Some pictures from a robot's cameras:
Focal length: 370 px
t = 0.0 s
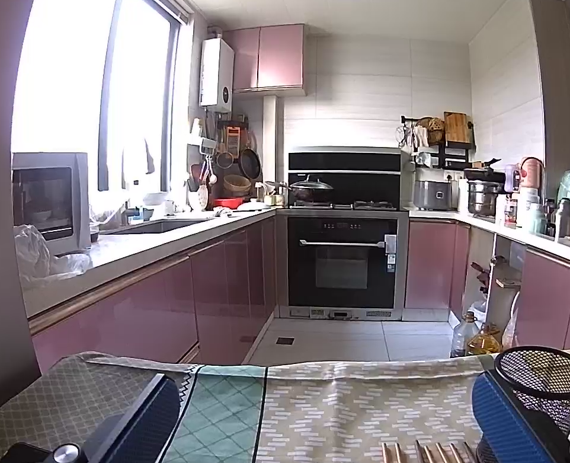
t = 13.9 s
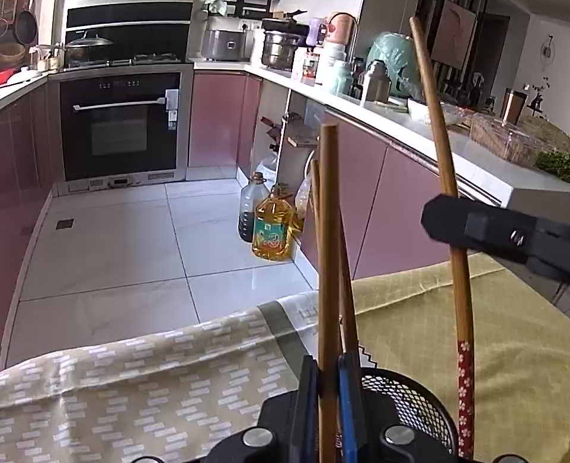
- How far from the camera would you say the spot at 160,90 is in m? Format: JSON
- {"estimate_m": 1.99}
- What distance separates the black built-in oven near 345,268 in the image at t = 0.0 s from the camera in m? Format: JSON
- {"estimate_m": 2.48}
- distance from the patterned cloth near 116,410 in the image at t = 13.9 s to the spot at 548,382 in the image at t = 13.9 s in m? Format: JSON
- {"estimate_m": 0.42}
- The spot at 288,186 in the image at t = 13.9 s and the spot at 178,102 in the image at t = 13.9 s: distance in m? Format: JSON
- {"estimate_m": 0.92}
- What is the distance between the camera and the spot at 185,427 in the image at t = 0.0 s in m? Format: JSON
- {"estimate_m": 0.31}
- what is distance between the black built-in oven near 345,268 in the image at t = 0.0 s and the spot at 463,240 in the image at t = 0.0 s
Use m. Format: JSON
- {"estimate_m": 0.83}
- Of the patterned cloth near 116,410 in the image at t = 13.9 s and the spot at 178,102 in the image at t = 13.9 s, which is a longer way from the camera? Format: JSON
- {"estimate": "spot at 178,102 in the image at t = 13.9 s"}
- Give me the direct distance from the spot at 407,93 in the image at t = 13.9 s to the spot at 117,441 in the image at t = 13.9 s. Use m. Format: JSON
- {"estimate_m": 1.66}
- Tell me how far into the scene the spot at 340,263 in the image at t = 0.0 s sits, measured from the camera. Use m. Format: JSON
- {"estimate_m": 2.48}
